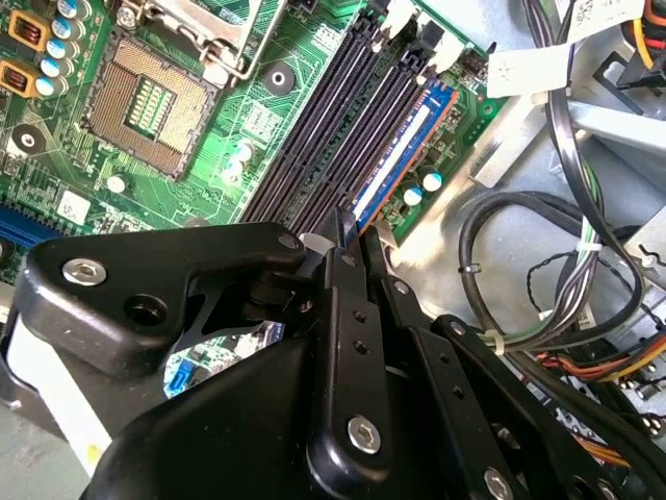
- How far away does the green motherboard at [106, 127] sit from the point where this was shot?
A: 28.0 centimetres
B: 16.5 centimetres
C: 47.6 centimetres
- B
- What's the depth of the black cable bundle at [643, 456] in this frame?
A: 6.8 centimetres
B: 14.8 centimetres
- B
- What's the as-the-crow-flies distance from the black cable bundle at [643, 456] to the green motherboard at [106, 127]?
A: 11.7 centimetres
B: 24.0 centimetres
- B
